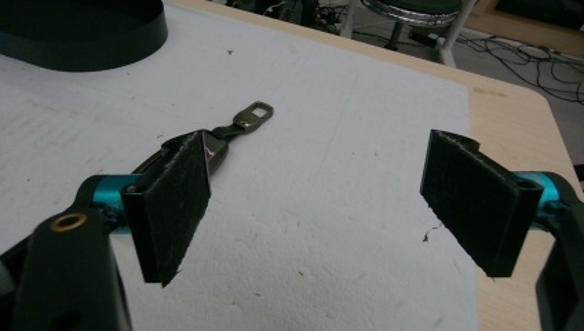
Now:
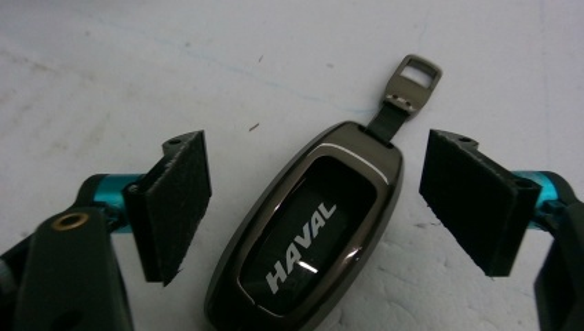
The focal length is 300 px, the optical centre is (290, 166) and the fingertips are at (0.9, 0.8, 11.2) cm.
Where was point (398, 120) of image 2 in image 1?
[236, 131]
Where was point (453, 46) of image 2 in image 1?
[290, 97]
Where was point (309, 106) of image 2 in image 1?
[193, 127]
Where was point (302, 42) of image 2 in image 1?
[199, 96]
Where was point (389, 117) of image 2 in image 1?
[230, 129]
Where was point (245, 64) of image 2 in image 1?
[164, 107]
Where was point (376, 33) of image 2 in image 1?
[245, 91]
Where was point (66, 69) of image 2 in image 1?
[63, 109]
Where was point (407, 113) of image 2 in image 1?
[242, 129]
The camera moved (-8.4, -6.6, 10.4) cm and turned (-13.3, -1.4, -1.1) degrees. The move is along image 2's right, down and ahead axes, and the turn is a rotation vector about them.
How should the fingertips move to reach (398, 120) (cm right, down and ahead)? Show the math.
Match in image 1: (236, 131)
Lens distortion: small
Corrected for the turn = (236, 131) rotated by (13.3, 1.4, 1.1) degrees = (242, 56)
Disparity in x = 242 - 398 = -156 px
Pixels from centre = 242 - 290 = -48 px
Depth = (focal length · move right - pixels from centre · move ahead) / disparity = (300 · (-8.4) - (-48) · 10.4) / (-156) = (-2520 - (-499.2)) / (-156) = -2020.8 / (-156) = 13.0 cm
Right of the camera = (x - centre x) · depth / focal length = (398 - 290) · 13.0 / 300 = 4.7 cm
Down from the camera = (y - centre y) · depth / focal length = (120 - 166) · 13.0 / 300 = -2.0 cm
Offset = (right, down, depth) - fingertips = (4.7, -2.0, 13.0) - (0.9, 0.8, 11.2) = (3.8, -2.8, 1.8) cm
Is that point where the fingertips would close? no
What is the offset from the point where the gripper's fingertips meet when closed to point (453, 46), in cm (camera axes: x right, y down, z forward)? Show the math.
Match in image 1: (290, 97)
Lens distortion: small
Corrected for the turn = (290, 97) rotated by (13.3, 1.4, 1.1) degrees = (300, 18)
Disparity in x = 300 - 453 = -153 px
Pixels from centre = 300 - 290 = 10 px
Depth = (focal length · move right - pixels from centre · move ahead) / disparity = (300 · (-8.4) - 10 · 10.4) / (-153) = (-2520 - 104) / (-153) = -2624 / (-153) = 17.2 cm
Right of the camera = (x - centre x) · depth / focal length = (453 - 290) · 17.2 / 300 = 9.3 cm
Down from the camera = (y - centre y) · depth / focal length = (46 - 166) · 17.2 / 300 = -6.9 cm
Offset = (right, down, depth) - fingertips = (9.3, -6.9, 17.2) - (0.9, 0.8, 11.2) = (8.4, -7.7, 6.0) cm
Is that point where the fingertips would close? no
